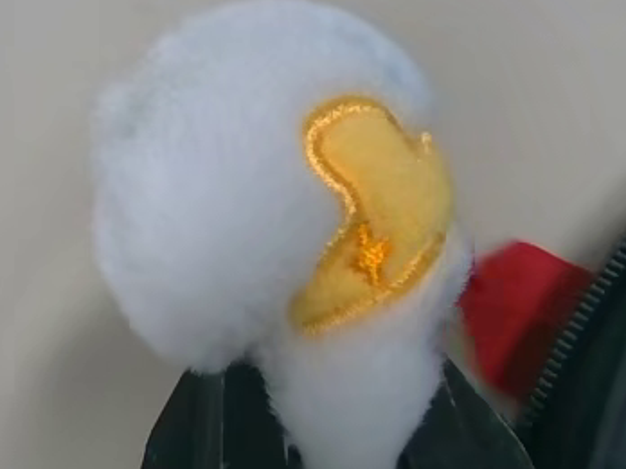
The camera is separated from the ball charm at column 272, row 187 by 7.0 centimeters.
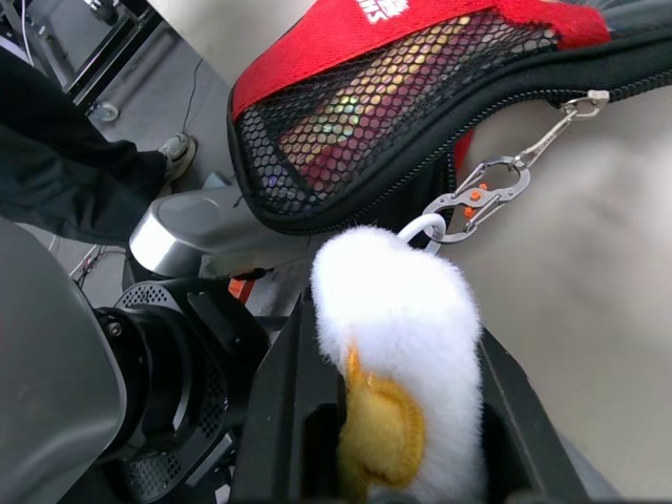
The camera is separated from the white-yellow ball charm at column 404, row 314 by 6.5 centimeters.
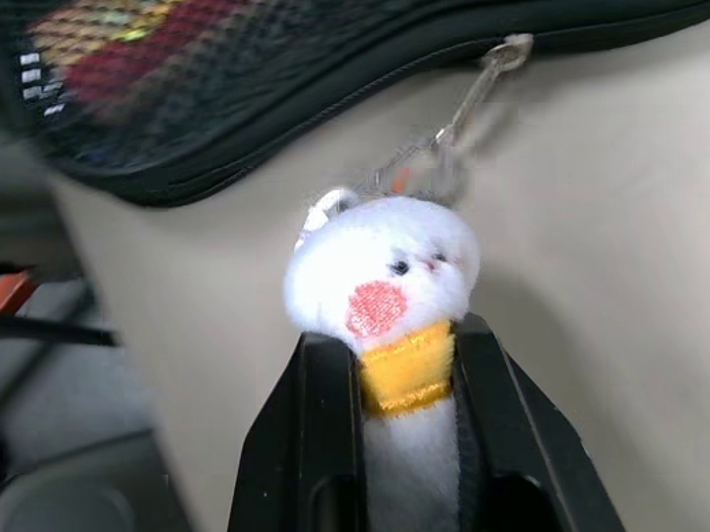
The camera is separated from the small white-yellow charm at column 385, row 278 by 8.0 centimeters.
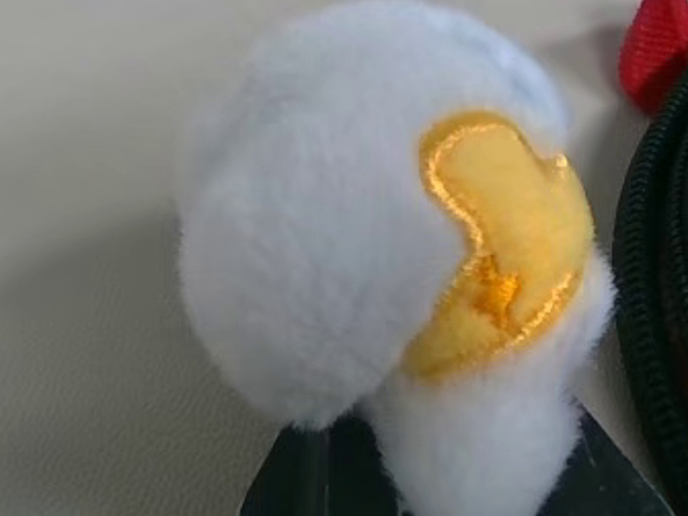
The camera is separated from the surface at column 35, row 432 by 10.1 centimeters.
